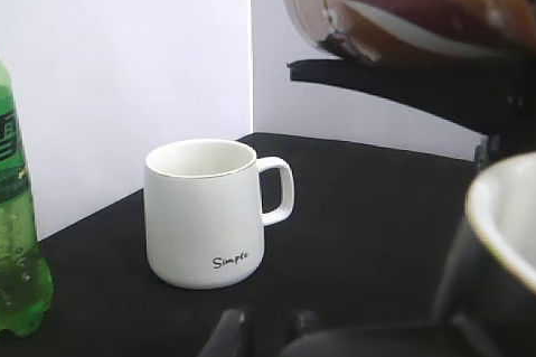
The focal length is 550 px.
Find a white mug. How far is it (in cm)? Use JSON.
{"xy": [206, 216], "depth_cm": 38.5}
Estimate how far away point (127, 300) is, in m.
0.393
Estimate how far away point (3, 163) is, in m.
0.315
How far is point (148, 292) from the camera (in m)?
0.401
